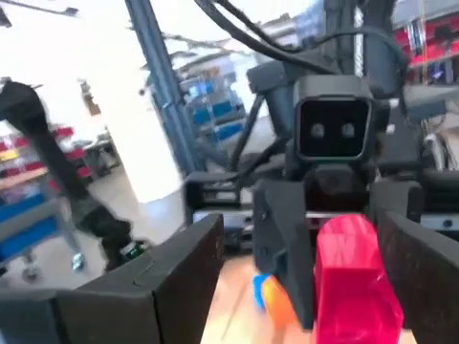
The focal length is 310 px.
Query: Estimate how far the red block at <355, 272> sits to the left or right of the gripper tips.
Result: Should be 18 millimeters right.
